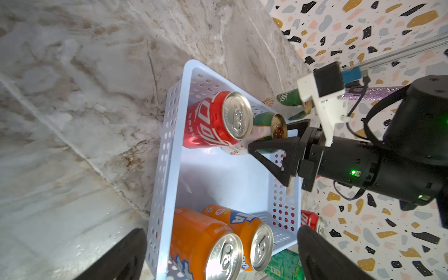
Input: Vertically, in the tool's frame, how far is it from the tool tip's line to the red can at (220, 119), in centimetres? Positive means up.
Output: +3
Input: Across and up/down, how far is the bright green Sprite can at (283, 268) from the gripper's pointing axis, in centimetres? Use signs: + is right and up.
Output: [+13, -27]
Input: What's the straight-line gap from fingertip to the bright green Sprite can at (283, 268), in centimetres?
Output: 32
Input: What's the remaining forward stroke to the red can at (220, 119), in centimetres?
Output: 10
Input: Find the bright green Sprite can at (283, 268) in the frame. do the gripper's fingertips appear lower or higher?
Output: higher
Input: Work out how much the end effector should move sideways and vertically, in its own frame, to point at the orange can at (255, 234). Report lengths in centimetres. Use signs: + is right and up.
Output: [+4, -9]
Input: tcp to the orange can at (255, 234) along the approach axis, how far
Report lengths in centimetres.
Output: 7
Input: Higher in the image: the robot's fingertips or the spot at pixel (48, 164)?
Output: the spot at pixel (48, 164)
